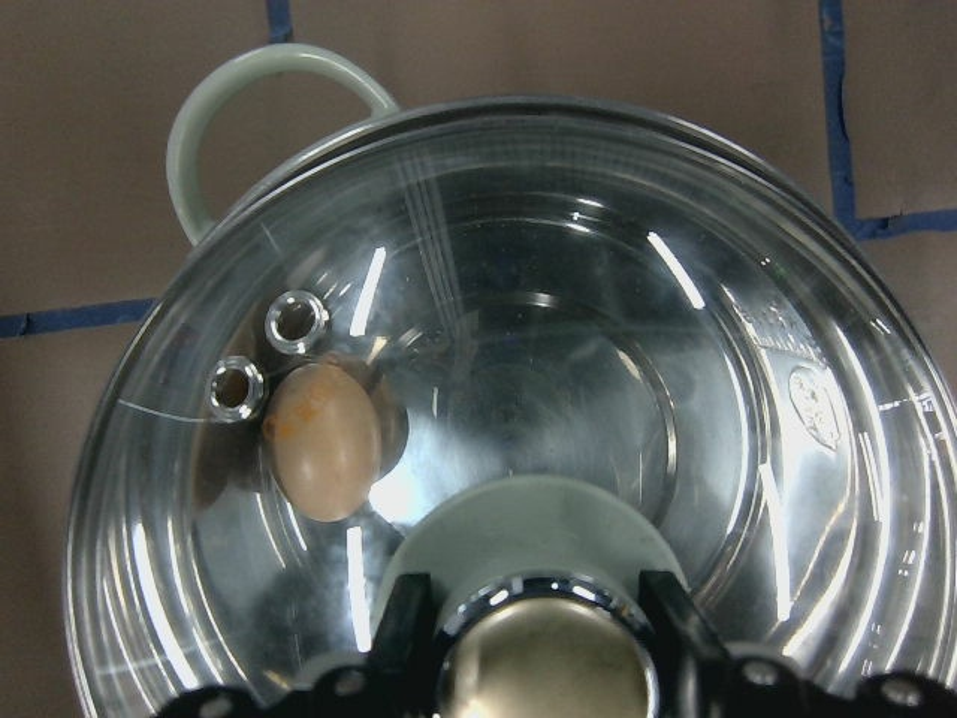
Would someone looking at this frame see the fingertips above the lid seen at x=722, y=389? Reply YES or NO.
NO

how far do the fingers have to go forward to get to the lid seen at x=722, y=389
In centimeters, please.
12 cm

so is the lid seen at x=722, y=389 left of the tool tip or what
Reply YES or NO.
NO

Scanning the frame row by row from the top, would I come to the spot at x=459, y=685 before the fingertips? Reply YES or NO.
NO

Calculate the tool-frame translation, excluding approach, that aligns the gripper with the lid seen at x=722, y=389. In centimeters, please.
8 cm to the right and 3 cm up

